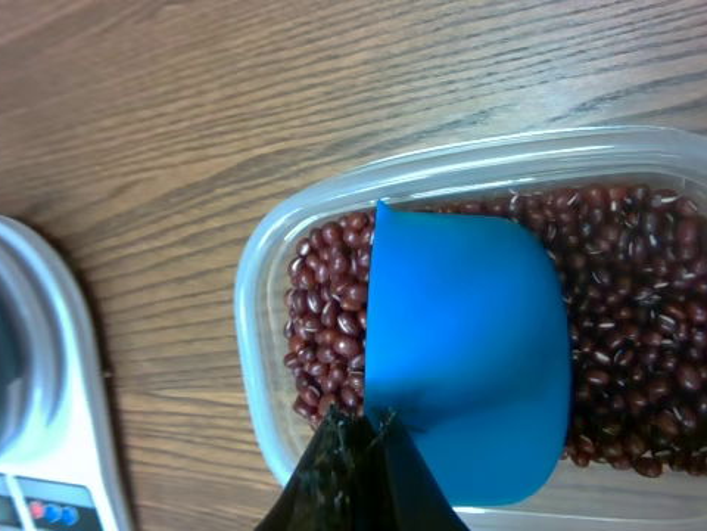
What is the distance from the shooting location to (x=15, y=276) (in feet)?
0.845

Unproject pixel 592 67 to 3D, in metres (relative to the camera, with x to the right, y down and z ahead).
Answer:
(0.088, -0.073, 0.170)

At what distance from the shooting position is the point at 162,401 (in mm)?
276

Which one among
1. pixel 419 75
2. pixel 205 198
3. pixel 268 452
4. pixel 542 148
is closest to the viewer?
pixel 542 148

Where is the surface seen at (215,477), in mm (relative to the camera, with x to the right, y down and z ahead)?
(-76, 118, 269)

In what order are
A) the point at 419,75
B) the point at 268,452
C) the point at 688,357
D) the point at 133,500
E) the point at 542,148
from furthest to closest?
the point at 133,500, the point at 419,75, the point at 268,452, the point at 688,357, the point at 542,148

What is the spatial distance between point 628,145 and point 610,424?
8.6 centimetres

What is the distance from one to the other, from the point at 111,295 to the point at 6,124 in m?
0.124

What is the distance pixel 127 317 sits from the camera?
0.278m

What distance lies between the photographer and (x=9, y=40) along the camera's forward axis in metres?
0.283

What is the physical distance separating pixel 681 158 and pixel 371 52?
0.134 m

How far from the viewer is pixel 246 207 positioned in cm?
23.6

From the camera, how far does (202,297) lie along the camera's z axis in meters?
0.254

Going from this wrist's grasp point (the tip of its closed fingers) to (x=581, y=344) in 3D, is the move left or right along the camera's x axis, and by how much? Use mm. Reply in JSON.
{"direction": "right", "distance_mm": 66}

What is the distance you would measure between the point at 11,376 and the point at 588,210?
270 millimetres

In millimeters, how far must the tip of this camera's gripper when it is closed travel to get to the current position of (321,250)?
70

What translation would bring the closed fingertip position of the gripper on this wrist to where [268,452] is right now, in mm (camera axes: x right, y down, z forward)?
(-32, 27, 65)

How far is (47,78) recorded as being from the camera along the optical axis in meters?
0.276

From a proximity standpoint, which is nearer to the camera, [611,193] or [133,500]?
[611,193]

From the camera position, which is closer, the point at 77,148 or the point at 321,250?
the point at 321,250

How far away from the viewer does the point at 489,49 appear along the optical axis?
0.183 metres

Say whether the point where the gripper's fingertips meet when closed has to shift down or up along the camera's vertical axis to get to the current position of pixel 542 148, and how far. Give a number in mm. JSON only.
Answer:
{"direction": "up", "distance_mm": 64}

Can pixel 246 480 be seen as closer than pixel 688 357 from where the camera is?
No

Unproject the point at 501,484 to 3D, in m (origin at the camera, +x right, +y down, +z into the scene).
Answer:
(0.035, 0.052, 0.111)

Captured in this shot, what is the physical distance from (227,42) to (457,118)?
11.8 centimetres

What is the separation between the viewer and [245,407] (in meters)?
0.254

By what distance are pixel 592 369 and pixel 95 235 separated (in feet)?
0.865
